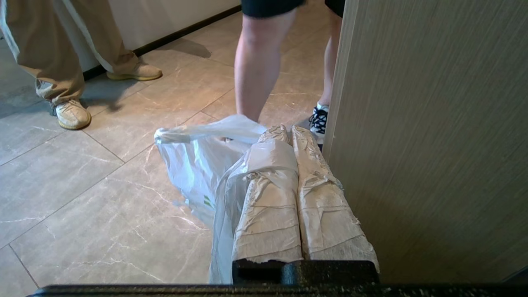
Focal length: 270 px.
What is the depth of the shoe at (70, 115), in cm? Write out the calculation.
True size ~ 13.3 cm
Opposite edges: (58, 121), (86, 109)
Apparent size = sqrt((86 - 58)**2 + (121 - 109)**2) = 30 px
Depth = focal length * true size / apparent size = 270 * 13.3 / 30 = 119.7 cm
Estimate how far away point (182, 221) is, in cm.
86.4
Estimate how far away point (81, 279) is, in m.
0.730
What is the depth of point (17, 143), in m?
1.166
